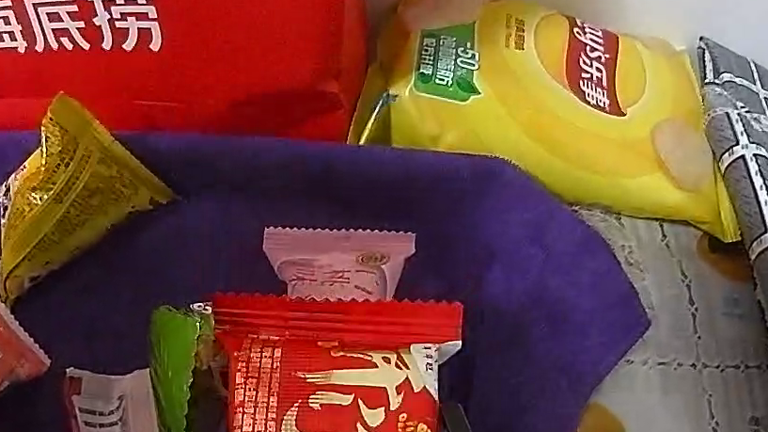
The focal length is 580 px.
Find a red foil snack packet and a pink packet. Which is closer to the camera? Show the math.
Red foil snack packet: pixel (333, 415), depth ≈ 10.5 cm
Pink packet: pixel (318, 263), depth ≈ 20.3 cm
Depths: 10.5 < 20.3
Closer: red foil snack packet
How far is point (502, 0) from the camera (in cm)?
25.8
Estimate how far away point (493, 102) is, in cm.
22.5
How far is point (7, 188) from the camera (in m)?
0.214
